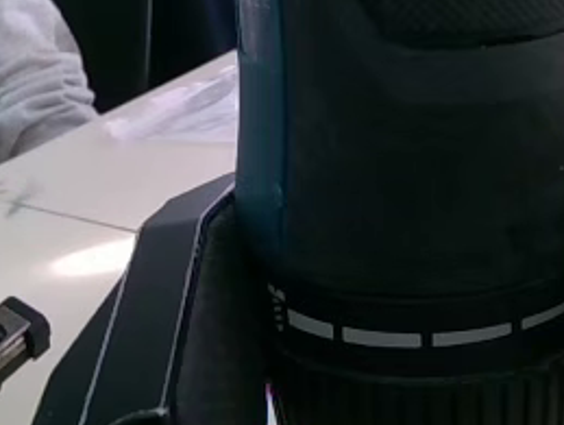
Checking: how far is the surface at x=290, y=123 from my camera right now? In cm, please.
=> Approximately 7.6 centimeters
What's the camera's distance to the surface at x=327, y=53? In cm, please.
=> Approximately 7.2 centimeters
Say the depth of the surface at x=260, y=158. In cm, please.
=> Approximately 8.1 centimeters
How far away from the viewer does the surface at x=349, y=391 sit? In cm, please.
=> Approximately 8.5 centimeters
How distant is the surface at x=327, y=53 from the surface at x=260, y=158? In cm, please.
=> Approximately 1.4 centimeters
